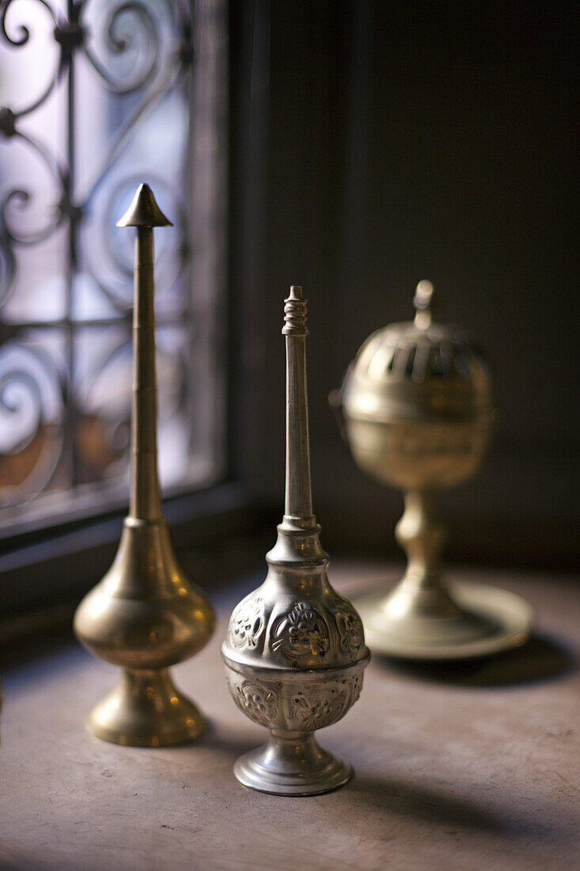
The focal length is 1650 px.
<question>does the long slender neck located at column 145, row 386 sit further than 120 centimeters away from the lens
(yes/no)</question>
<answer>No</answer>
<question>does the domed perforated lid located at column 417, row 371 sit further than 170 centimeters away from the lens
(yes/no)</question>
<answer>No</answer>
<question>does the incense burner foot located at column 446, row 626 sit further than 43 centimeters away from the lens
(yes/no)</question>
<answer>Yes</answer>
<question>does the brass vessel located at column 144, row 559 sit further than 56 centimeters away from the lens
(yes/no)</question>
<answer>Yes</answer>
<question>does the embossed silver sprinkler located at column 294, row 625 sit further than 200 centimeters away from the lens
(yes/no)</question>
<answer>No</answer>
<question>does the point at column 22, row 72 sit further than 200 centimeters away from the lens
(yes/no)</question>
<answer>No</answer>
